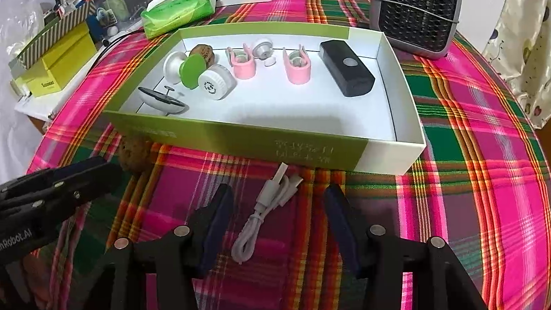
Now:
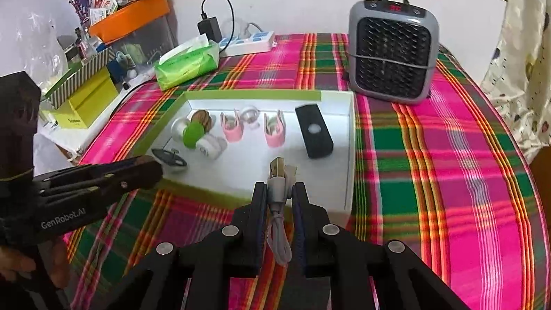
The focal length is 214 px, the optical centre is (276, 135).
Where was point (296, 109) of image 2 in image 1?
[322, 43]
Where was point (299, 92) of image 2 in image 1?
[322, 28]
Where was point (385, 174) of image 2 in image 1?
[424, 118]
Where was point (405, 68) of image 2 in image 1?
[432, 18]
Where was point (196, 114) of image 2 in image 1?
[196, 47]
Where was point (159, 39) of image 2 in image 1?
out of view
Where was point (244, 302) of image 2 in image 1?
[290, 291]
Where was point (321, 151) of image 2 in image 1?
[361, 87]
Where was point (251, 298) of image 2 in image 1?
[300, 283]
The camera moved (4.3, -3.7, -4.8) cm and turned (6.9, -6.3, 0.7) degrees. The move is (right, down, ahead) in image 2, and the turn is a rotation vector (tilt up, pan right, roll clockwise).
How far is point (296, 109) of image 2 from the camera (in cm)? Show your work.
In image 1: (322, 43)
Lens distortion: too large to triangulate
Estimated depth ~ 24.6 cm
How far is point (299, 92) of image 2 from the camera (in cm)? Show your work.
In image 1: (322, 28)
Lens distortion: too large to triangulate
Estimated depth ~ 25.0 cm
